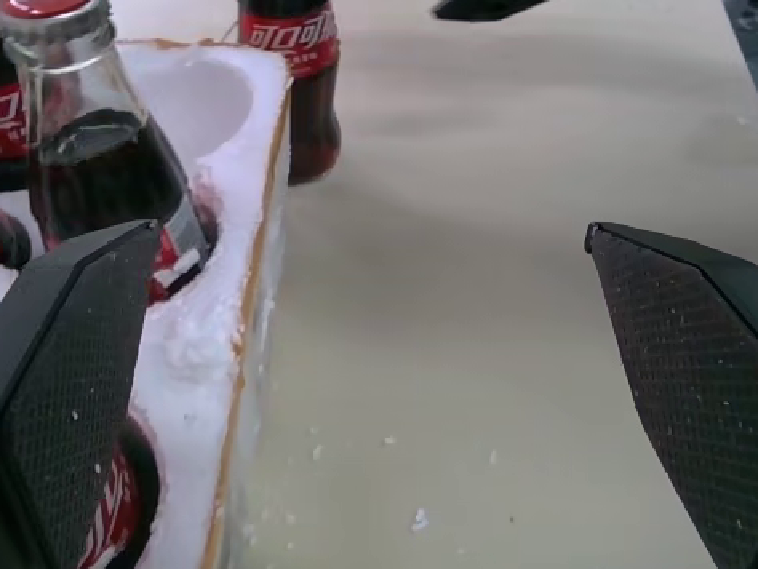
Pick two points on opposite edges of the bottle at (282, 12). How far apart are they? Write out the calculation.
Real span: about 4.6 cm
Edges: (238, 20), (329, 4)
Apparent span = sqrt((329 - 238)^2 + (20 - 4)^2) = 92 px
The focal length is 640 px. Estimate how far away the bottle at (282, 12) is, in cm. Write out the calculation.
Depth = focal length * real span / apparent span = 640 * 4.6 / 92 = 32.0 cm
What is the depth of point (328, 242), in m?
0.336
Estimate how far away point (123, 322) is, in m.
0.088
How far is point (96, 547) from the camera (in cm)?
13.8
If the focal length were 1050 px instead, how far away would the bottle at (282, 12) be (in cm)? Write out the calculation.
Depth = focal length * real span / apparent span = 1050 * 4.6 / 92 = 52.5 cm
